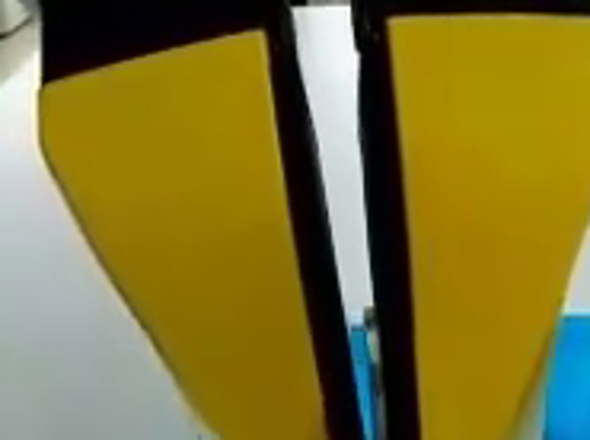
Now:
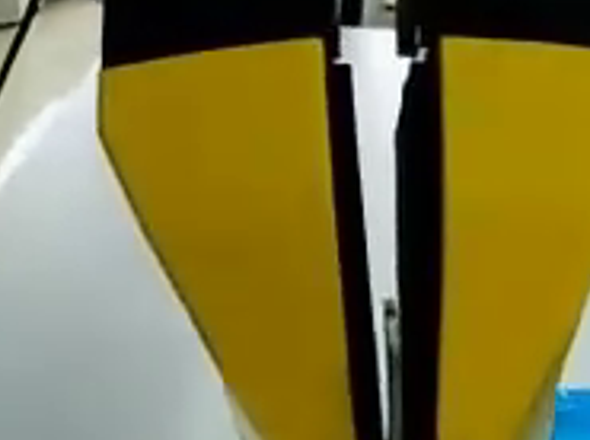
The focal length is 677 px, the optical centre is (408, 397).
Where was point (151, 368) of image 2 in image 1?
out of view
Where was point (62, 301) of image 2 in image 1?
out of view
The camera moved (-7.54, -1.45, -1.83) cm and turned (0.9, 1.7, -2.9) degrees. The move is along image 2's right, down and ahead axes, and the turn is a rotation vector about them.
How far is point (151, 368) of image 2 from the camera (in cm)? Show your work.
In image 1: out of view, so can't triangulate
Estimated depth ~ 26.2 cm
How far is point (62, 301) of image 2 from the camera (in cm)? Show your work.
In image 1: out of view, so can't triangulate
Estimated depth ~ 28.7 cm
